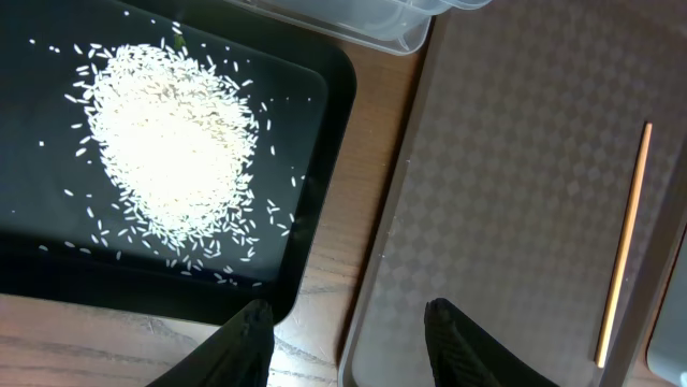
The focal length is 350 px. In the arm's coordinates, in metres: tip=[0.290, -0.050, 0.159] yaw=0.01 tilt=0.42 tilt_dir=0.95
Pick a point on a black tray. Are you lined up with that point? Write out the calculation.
Black tray: pixel (298, 69)
Going straight down, the gripper lands at: (286, 213)
Offset right in the image ≈ 0.008 m
Offset up in the image ≈ 0.102 m
Image right, in the arm's axes = (cos(yaw), sin(yaw)) = (cos(0.01), sin(0.01)) = (1.000, 0.010)
Image up, in the arm's axes = (-sin(yaw), cos(yaw)) = (-0.010, 1.000)
Move = offset right × image right + offset up × image up = 0.008 × (1.000, 0.010) + 0.102 × (-0.010, 1.000) = (0.007, 0.102) m
Target = tip + move = (0.290, -0.050) + (0.007, 0.102) = (0.297, 0.052) m
Length of the move = √(0.007² + 0.102²) = 0.102 m
Lined up (within 0.02 m)? 0.102 ≥ 0.02, so no
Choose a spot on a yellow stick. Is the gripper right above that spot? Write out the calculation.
Yellow stick: pixel (636, 189)
Going straight down, the gripper lands at: (286, 213)
Offset right in the image ≈ 0.328 m
Offset up in the image ≈ 0.014 m
Image right, in the arm's axes = (cos(yaw), sin(yaw)) = (cos(0.01), sin(0.01)) = (1.000, 0.010)
Image up, in the arm's axes = (-sin(yaw), cos(yaw)) = (-0.010, 1.000)
Move = offset right × image right + offset up × image up = 0.328 × (1.000, 0.010) + 0.014 × (-0.010, 1.000) = (0.328, 0.017) m
Target = tip + move = (0.290, -0.050) + (0.328, 0.017) = (0.618, -0.033) m
Length of the move = √(0.328² + 0.017²) = 0.328 m
Lined up (within 0.02 m)? 0.328 ≥ 0.02, so no
